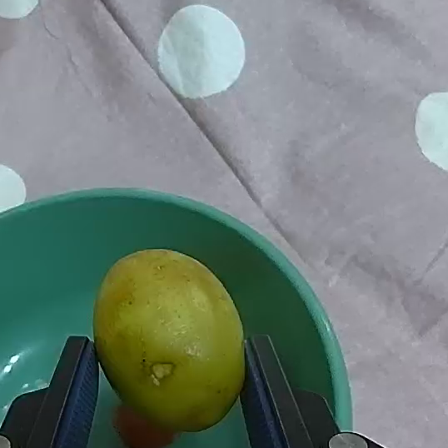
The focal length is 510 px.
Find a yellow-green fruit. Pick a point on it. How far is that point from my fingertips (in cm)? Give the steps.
Where the fingertips would meet: at (174, 359), depth: about 12.9 cm
Yellow-green fruit: at (166, 321), depth: about 10.5 cm
Ahead = object depth - fingertip depth = 10.5 - 12.9 = -2.4 cm
Right of the fingertips: about -0.2 cm
Down from the fingertips: about -1.5 cm
Straight-line distance = sqrt(ahead^2 + right^2 + down^2) = sqrt((-2.4)^2 + (-0.2)^2 + (-1.5)^2) = 2.8 cm
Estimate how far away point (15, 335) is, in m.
0.25
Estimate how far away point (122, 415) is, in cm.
20.7
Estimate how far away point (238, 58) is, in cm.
34.7
